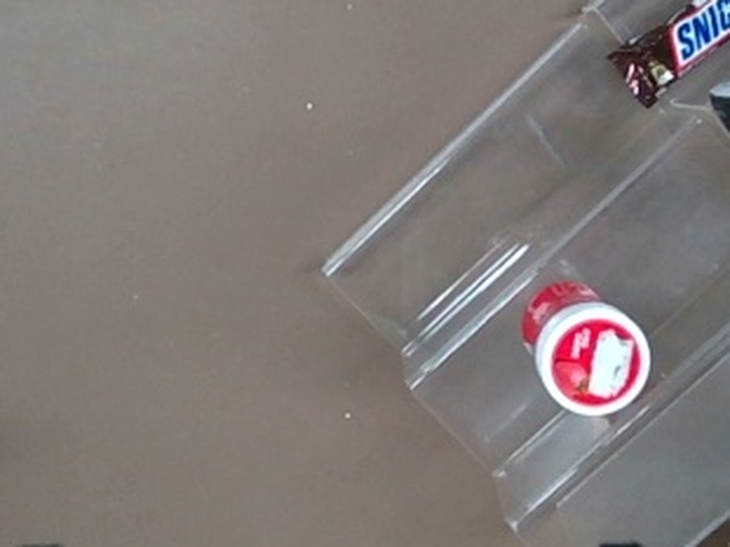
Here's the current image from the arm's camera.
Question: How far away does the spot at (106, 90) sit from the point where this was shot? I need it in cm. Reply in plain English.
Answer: Estimated at 59.2 cm.

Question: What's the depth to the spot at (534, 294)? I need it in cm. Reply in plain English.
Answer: About 56.8 cm.

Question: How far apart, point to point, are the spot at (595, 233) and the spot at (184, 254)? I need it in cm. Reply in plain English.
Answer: ~26.4 cm

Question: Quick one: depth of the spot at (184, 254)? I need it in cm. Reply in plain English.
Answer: The depth is 60.9 cm.

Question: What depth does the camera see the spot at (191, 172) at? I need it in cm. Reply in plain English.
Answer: The depth is 59.9 cm.

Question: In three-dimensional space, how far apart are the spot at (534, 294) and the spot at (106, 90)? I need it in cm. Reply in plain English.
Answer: My estimate is 29.7 cm.

